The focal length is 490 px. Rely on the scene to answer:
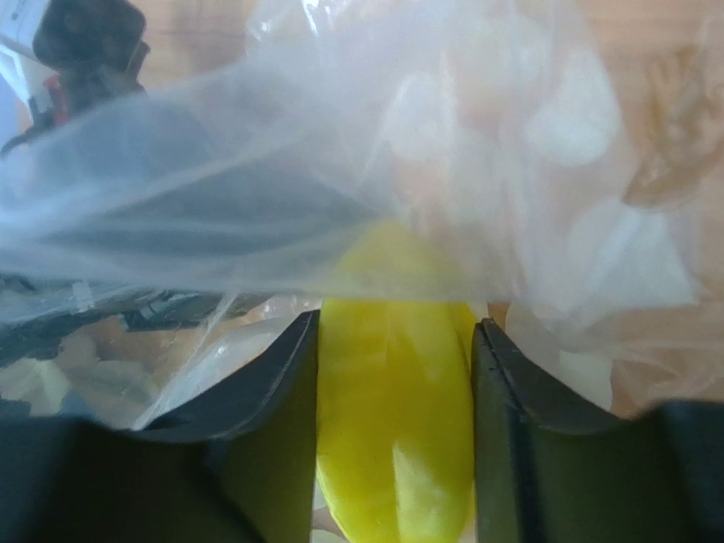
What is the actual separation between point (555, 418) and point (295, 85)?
178 millimetres

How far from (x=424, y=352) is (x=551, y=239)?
5.1 cm

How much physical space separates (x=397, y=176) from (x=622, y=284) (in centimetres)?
8.4

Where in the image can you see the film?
[486,136]

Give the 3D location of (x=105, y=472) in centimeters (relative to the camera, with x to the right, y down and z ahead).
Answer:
(-2.3, 1.8, 4.5)

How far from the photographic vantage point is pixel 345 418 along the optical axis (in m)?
0.125

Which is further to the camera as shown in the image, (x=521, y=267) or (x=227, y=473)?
(x=521, y=267)

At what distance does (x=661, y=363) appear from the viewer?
0.121 m

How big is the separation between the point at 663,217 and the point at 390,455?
0.299 ft

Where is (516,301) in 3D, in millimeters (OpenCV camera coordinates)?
(48, 9, 148)

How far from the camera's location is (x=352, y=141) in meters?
0.187

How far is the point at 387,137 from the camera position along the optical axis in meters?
0.177

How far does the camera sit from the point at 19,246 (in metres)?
0.209

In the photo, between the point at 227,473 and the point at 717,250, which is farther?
the point at 717,250

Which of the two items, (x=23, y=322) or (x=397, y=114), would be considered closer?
(x=397, y=114)

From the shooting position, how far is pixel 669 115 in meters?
0.112

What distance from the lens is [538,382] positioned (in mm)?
90

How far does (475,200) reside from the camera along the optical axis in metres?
0.154
